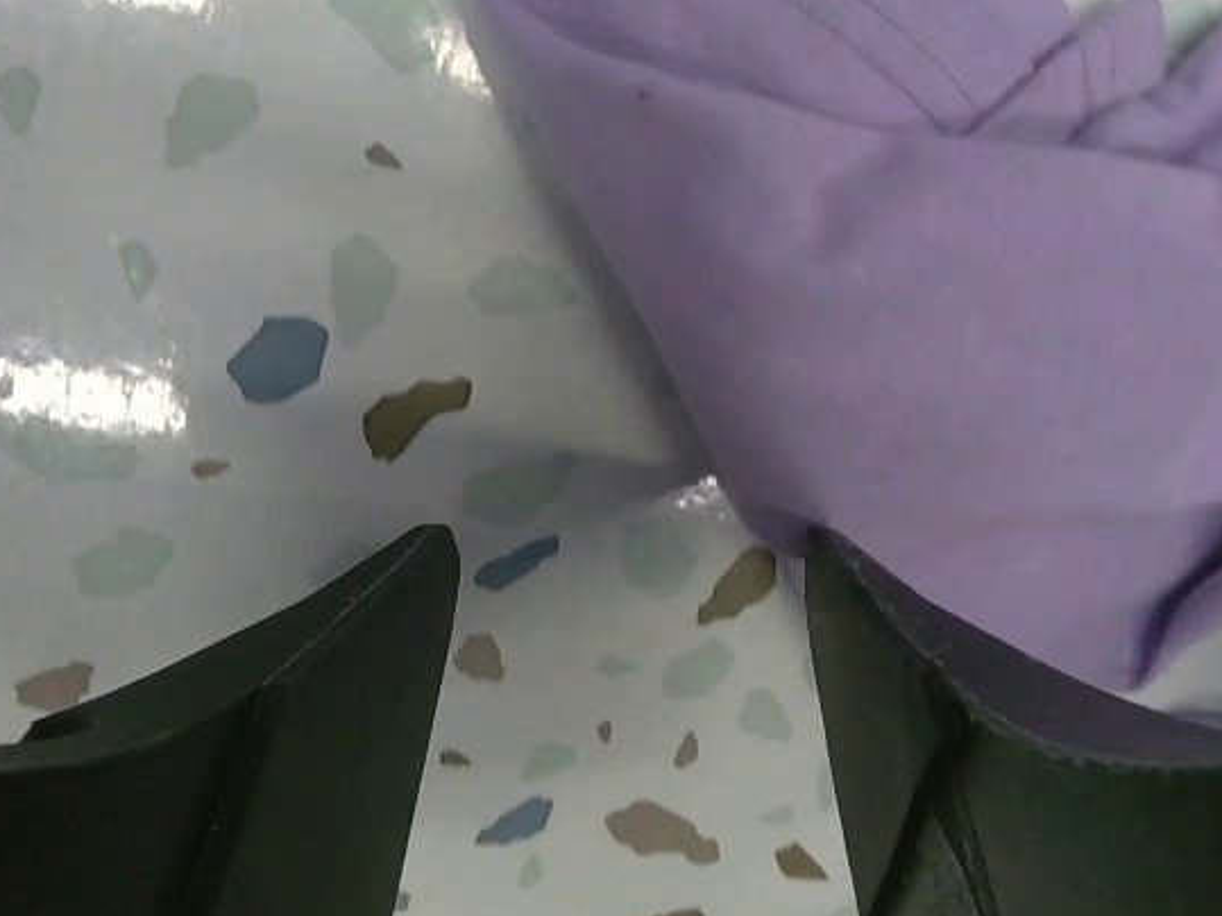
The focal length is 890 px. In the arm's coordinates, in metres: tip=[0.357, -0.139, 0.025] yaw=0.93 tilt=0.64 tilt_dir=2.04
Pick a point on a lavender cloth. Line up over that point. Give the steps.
Lavender cloth: at (1012, 304)
Where the gripper would land: (604, 513)
Gap right in the picture ~ 0.063 m
Gap up in the picture ~ 0.041 m
Picture right, in the arm's axes = (cos(yaw), sin(yaw)) = (cos(0.93), sin(0.93)) = (0.598, 0.802)
Picture up, in the arm's axes = (-sin(yaw), cos(yaw)) = (-0.802, 0.598)
Move = gap right * picture right + gap up * picture up = 0.063 * (0.598, 0.802) + 0.041 * (-0.802, 0.598) = (0.005, 0.075) m
Goal = tip + move = (0.357, -0.139) + (0.005, 0.075) = (0.362, -0.064) m
Length of the move = sqrt(0.005**2 + 0.075**2) = 0.075 m
Lined up before moving (within 0.02 m)? 0.075 >= 0.02, so no
